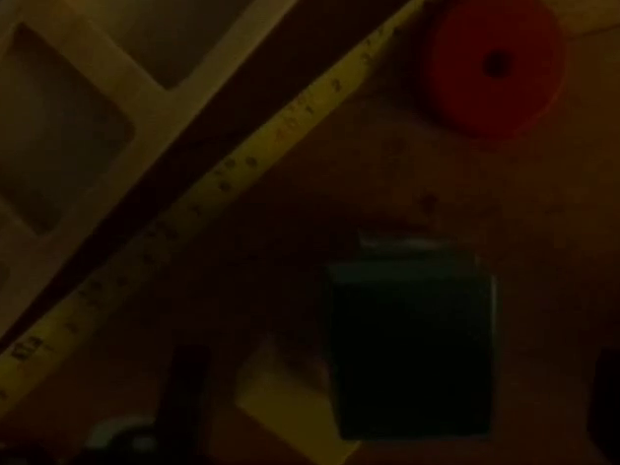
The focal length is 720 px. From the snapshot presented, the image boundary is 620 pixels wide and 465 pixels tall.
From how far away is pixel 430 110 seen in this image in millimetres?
194

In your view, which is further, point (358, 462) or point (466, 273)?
point (358, 462)

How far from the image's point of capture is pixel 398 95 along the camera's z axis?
19.9 cm

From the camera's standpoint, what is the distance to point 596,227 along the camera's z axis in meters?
0.208

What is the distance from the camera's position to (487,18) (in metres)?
0.188

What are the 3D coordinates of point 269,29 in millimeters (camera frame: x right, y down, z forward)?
(-10, -51, 185)

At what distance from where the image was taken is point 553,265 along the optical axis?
0.209 meters

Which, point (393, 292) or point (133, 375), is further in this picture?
point (133, 375)

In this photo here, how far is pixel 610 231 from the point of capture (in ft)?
0.682

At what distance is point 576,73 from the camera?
20.1 centimetres

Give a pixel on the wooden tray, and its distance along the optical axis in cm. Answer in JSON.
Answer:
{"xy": [95, 54], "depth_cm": 18.0}

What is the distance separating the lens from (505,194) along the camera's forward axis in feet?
0.672

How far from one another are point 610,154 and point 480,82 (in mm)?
45

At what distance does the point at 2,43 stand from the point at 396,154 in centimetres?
10.6

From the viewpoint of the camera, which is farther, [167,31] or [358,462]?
[358,462]

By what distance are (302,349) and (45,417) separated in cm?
7.9

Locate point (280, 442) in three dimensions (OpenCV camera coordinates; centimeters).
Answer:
(-0.9, 6.3, 21.2)

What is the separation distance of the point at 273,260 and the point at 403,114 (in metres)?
0.053
